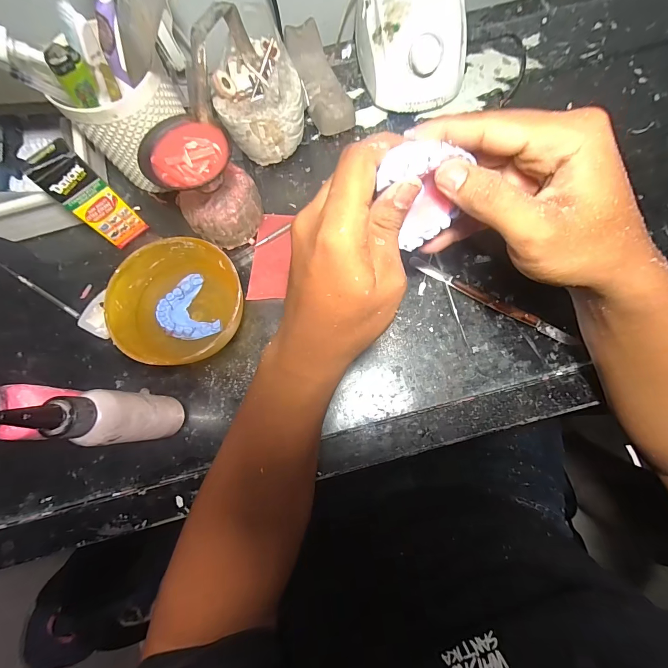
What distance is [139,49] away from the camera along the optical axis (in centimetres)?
27.2

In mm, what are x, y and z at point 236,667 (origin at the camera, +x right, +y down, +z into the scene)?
(-63, 217, 215)

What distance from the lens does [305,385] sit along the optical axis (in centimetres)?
21.9

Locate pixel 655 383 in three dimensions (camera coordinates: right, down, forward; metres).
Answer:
(0.228, 0.035, 0.231)

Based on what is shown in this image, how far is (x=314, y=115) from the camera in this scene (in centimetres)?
38.3

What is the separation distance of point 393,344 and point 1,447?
383mm

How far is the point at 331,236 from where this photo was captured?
6.87 inches

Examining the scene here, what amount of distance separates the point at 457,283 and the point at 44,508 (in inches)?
17.09

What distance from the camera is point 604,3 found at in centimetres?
41.3

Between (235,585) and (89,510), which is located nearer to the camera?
(235,585)

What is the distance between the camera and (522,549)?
27.6 centimetres

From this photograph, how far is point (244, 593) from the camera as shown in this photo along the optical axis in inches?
8.83

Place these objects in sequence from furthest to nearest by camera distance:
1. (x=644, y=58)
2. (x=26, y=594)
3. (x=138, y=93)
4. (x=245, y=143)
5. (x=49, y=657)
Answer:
(x=26, y=594)
(x=49, y=657)
(x=644, y=58)
(x=245, y=143)
(x=138, y=93)

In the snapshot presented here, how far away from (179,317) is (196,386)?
6.8cm

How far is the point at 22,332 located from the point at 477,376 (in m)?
0.45

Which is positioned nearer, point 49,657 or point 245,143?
point 245,143

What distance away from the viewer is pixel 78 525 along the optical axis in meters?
0.30

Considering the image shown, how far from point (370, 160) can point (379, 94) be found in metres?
0.27

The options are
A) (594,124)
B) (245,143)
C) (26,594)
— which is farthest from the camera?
(26,594)

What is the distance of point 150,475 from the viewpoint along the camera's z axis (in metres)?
0.31

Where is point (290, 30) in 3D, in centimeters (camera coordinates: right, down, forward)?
(-4.7, -33.9, 38.5)

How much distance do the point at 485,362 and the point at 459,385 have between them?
33 mm

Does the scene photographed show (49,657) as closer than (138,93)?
No
